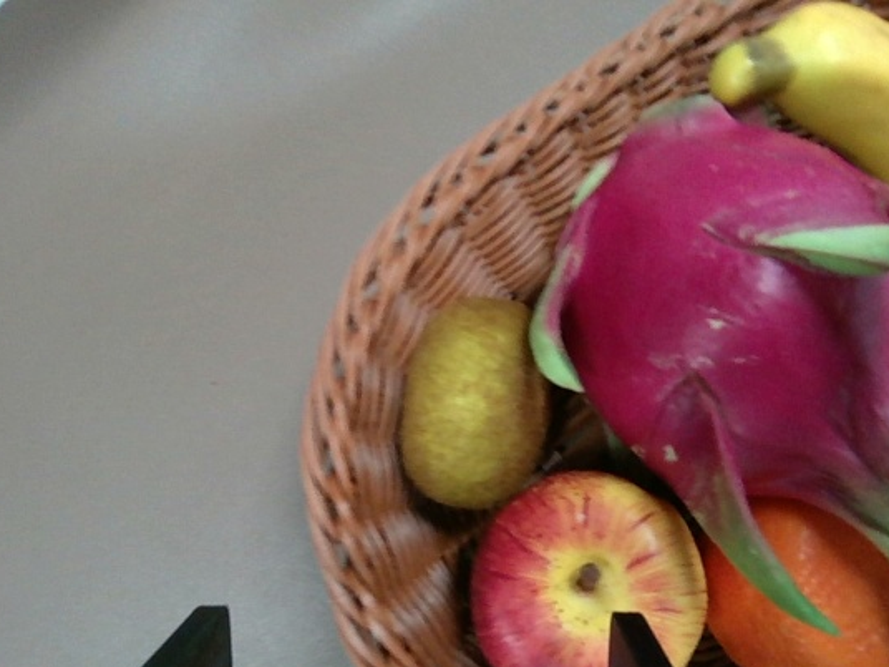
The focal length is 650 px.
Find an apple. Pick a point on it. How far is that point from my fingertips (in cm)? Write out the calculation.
Where the fingertips would meet: at (421, 648), depth ≈ 16.4 cm
Apple: at (582, 548), depth ≈ 18.9 cm
Ahead = object depth − fingertip depth = 18.9 − 16.4 = 2.5 cm
Right of the fingertips ≈ 4.6 cm
Down from the fingertips ≈ -2.0 cm
Straight-line distance = √(ahead² + right² + down²) = √(2.5² + 4.6² + (-2.0)²) = 5.6 cm
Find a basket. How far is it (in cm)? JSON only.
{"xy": [476, 228], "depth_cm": 22.3}
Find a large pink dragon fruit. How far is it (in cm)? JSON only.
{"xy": [730, 307], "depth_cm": 16.0}
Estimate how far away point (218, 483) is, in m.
0.26
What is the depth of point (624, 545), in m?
0.19
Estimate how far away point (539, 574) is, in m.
0.19
